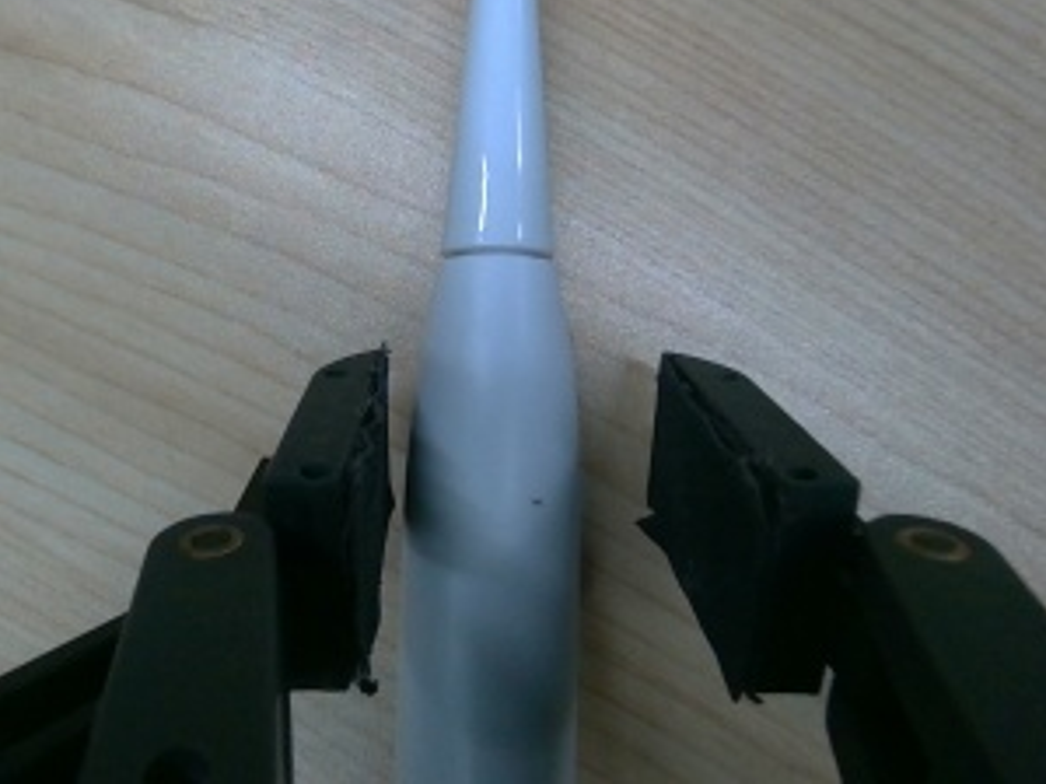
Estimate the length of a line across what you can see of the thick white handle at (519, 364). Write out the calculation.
Real size ≈ 1.7 cm
Opposite edges: (424, 362), (571, 366)
Apparent size = √((571 - 424)² + (366 - 362)²) = 147 px
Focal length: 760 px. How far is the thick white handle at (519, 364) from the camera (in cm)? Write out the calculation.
Distance from the camera = focal length · real size / apparent size = 760 · 1.7 / 147 = 8.8 cm
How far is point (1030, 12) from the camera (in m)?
0.111
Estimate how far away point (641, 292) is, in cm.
11.7
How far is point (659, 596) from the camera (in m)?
0.115
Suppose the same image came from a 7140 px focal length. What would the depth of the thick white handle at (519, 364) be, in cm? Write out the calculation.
Distance from the camera = focal length · real size / apparent size = 7140 · 1.7 / 147 = 82.6 cm
